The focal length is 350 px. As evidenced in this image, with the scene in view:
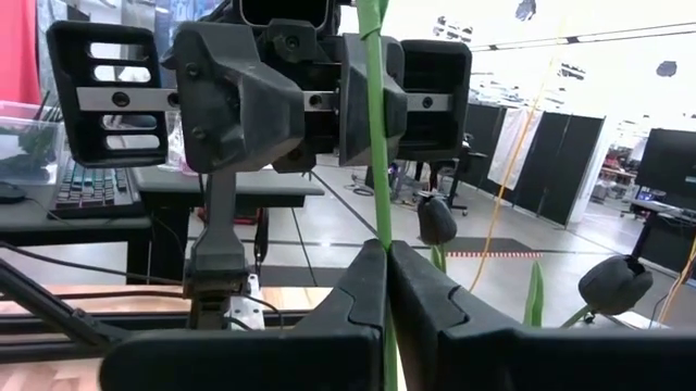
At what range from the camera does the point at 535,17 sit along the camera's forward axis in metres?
4.996

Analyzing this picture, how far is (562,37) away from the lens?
189.24 inches

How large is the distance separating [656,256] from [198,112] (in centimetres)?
364.4

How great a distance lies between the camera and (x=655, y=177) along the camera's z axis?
244.5 cm

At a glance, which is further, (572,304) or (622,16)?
(622,16)

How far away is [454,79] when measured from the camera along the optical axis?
188mm

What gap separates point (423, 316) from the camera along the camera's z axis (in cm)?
6.6

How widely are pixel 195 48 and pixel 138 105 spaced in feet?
0.114

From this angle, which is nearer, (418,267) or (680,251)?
(418,267)

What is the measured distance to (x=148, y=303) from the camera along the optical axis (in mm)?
569

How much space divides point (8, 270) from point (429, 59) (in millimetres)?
520

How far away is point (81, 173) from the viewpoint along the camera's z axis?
0.834m

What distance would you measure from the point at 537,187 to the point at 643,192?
2.735m

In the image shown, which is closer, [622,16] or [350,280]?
[350,280]

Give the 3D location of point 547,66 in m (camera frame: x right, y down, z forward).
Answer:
(2.780, -1.863, 4.978)

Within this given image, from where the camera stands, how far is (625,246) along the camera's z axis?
4.470 m

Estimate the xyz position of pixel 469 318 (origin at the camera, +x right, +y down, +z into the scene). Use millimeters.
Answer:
(20, 21, 60)

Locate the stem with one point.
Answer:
(378, 222)
